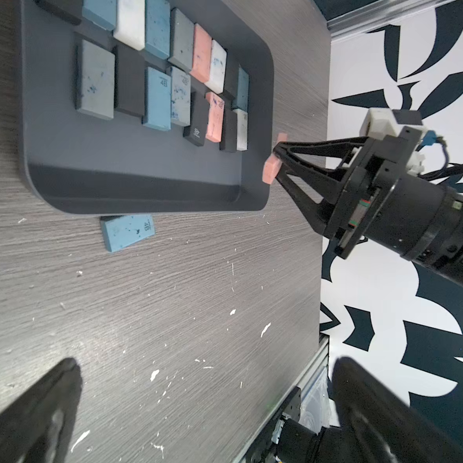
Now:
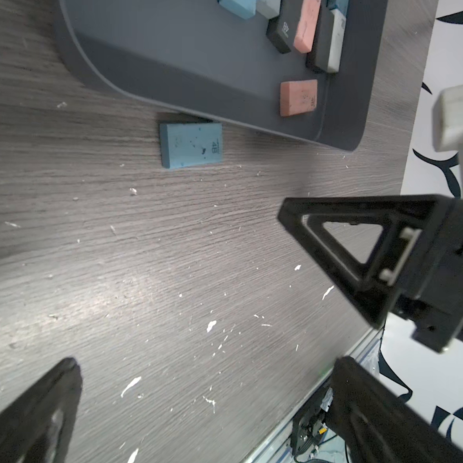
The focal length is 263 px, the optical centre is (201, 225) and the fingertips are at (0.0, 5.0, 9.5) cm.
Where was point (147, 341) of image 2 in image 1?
[95, 397]
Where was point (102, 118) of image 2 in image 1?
[53, 224]
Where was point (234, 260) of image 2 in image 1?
[171, 314]
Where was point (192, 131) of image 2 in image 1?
[126, 220]
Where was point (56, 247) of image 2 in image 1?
[14, 327]
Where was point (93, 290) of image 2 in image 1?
[45, 358]
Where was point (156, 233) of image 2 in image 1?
[100, 303]
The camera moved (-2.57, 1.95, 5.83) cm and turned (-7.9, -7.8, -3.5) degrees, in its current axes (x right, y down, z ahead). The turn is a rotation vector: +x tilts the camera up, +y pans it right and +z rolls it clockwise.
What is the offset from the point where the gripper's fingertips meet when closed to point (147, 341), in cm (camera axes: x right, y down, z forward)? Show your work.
In image 1: (95, 397)
Lens distortion: small, but non-square pixels can throw off triangulation
Depth ≈ 18.5 cm
Right of the camera ≈ -3.8 cm
Down from the camera ≈ 7.7 cm
Offset = (right, down, depth) - fingertips = (-3.8, 7.7, 18.5) - (0.0, 5.0, 9.5) = (-3.8, 2.7, 9.0) cm
Would closing now pinch that exact spot? no
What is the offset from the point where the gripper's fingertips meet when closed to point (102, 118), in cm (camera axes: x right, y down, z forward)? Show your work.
In image 1: (53, 224)
Lens distortion: small, but non-square pixels can throw off triangulation
Depth ≈ 13.7 cm
Right of the camera ≈ -5.2 cm
Down from the camera ≈ -5.2 cm
Offset = (right, down, depth) - fingertips = (-5.2, -5.2, 13.7) - (0.0, 5.0, 9.5) = (-5.2, -10.2, 4.2) cm
Would closing now pinch that exact spot? no
